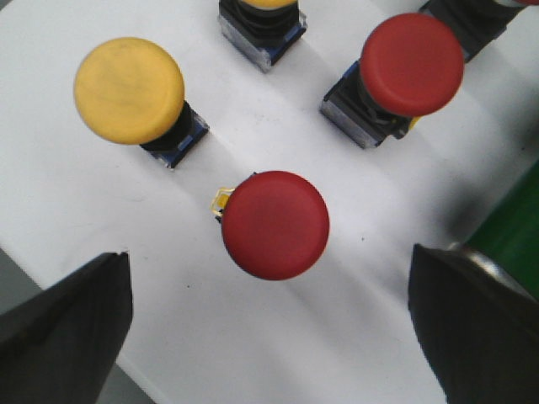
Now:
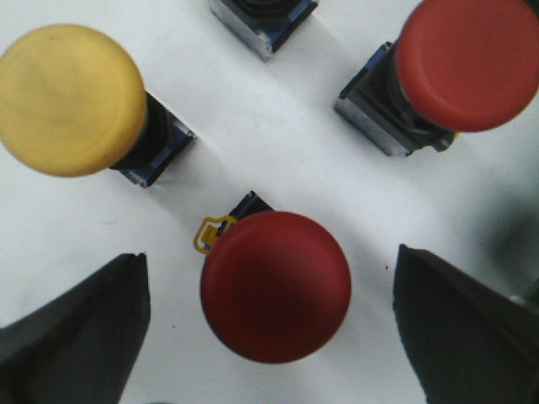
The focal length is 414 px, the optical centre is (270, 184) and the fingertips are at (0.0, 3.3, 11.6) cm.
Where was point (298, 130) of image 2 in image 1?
[291, 128]
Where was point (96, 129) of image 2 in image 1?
[151, 109]
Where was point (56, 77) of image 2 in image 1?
[123, 73]
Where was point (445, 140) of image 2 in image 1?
[402, 130]
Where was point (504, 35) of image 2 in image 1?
[433, 48]
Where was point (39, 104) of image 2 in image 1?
[111, 92]
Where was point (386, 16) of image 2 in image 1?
[359, 40]
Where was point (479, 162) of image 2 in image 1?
[435, 154]
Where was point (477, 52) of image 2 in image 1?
[416, 60]
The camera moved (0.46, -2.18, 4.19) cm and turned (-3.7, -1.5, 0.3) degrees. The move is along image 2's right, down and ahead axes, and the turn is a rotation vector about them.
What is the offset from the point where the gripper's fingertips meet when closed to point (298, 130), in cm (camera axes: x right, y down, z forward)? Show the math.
Same point in image 1: (291, 128)
Lens distortion: small
Without the rotation = (291, 128) rotated by (3.7, 1.5, -0.3) degrees = (302, 100)
Shift in y = 100 − 130 = -30 px
Pixels from centre = 100 − 184 = -84 px
Depth = (focal length × move down − pixels from centre × move ahead) / shift = (414 × (-2.18) − (-84) × 4.19) / (-30) = (-902.52 − (-351.96)) / (-30) = -550.56 / (-30) = 18.4 cm
Right of the camera = (x − centre x) × depth / focal length = (298 − 270) × 18.4 / 414 = 1.2 cm
Down from the camera = (y − centre y) × depth / focal length = (130 − 184) × 18.4 / 414 = -2.4 cm
Offset = (right, down, depth) − fingertips = (1.2, -2.4, 18.4) − (0.0, 3.3, 11.6) = (1.2, -5.7, 6.8) cm
Between the fingers? no
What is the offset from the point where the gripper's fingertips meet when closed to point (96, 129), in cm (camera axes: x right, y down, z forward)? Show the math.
Same point in image 1: (151, 109)
Lens distortion: small
Without the rotation = (151, 109) rotated by (3.7, 1.5, -0.3) degrees = (161, 82)
Shift in x = 161 − 96 = 65 px
Pixels from centre = 161 − 270 = -109 px
Depth = (focal length × move right − pixels from centre × move ahead) / shift = (414 × 0.46 − (-109) × 4.19) / 65 = (190.44 − (-456.71)) / 65 = 647.15 / 65 = 10.0 cm
Right of the camera = (x − centre x) × depth / focal length = (96 − 270) × 10.0 / 414 = -4.2 cm
Down from the camera = (y − centre y) × depth / focal length = (129 − 184) × 10.0 / 414 = -1.3 cm
Offset = (right, down, depth) − fingertips = (-4.2, -1.3, 10.0) − (0.0, 3.3, 11.6) = (-4.2, -4.6, -1.6) cm
Between the fingers? no
